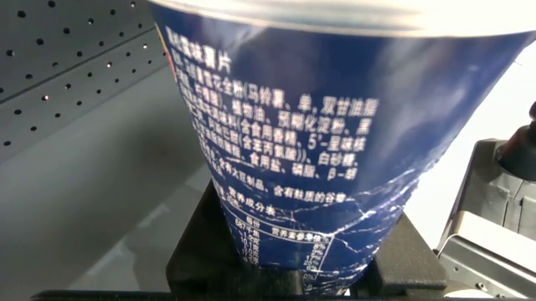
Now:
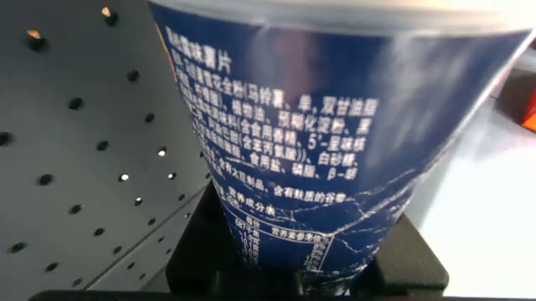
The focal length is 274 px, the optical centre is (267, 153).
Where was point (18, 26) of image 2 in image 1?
out of view
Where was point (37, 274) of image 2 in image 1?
[1, 52]
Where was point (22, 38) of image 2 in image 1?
out of view
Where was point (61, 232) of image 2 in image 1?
[13, 26]
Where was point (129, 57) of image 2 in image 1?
out of view
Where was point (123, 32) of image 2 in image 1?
out of view
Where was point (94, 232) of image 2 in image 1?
[36, 39]
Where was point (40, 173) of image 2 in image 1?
out of view
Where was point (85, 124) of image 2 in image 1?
out of view
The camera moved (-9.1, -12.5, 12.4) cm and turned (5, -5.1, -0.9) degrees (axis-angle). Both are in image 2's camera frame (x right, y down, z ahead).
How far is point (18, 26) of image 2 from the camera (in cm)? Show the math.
Match in image 1: out of view, so can't triangulate
Depth ≈ 8.1 cm
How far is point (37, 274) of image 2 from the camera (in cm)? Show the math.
Match in image 1: (1, 52)
Lens distortion: small
Without the rotation = (1, 52) rotated by (-5, 5.1, 0.9) degrees = (52, 81)
Parallax in y = 81 - 274 = -193 px
Pixels from centre = 81 - 153 = -72 px
Depth = (focal length × move down - pixels from centre × move ahead) / parallax = (274 × (-12.5) - (-72) × 12.4) / (-193) = (-3425 - (-892.8)) / (-193) = -2532.2 / (-193) = 13.1 cm
